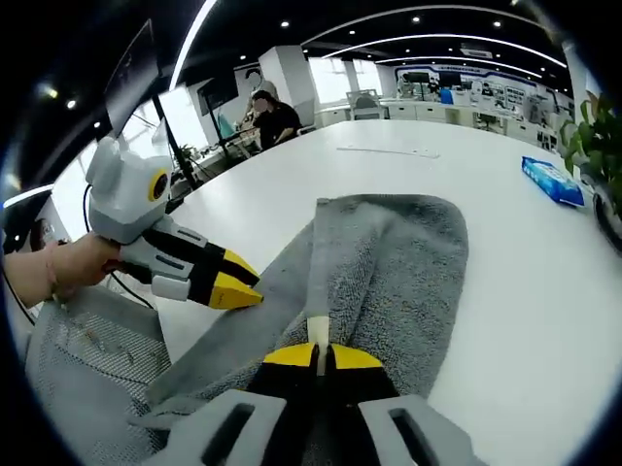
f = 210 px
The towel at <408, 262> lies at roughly 15.2 centimetres from the camera.
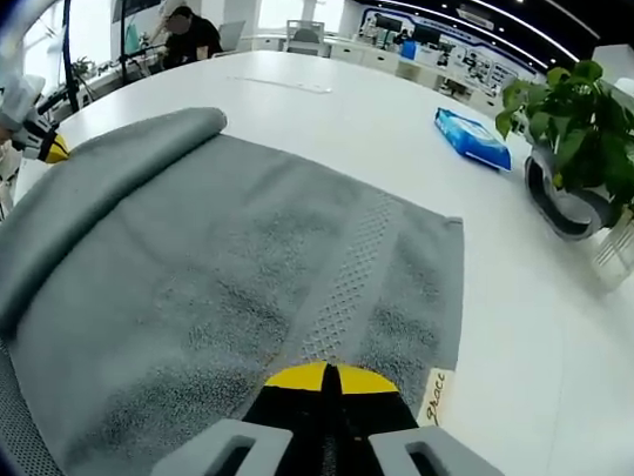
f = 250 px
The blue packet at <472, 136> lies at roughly 31.4 centimetres from the camera.
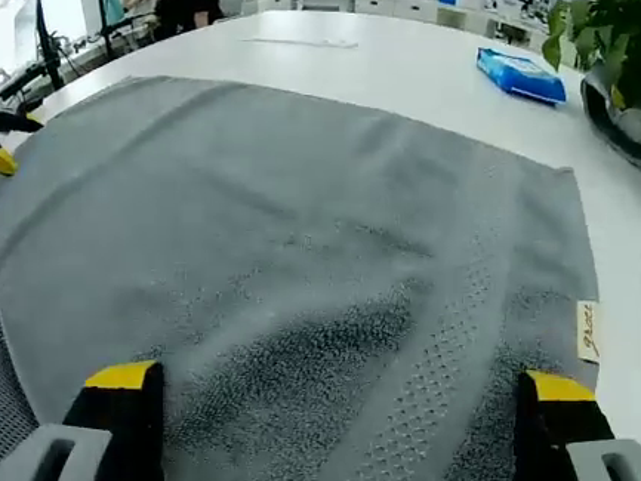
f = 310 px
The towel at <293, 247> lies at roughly 16.1 centimetres from the camera.
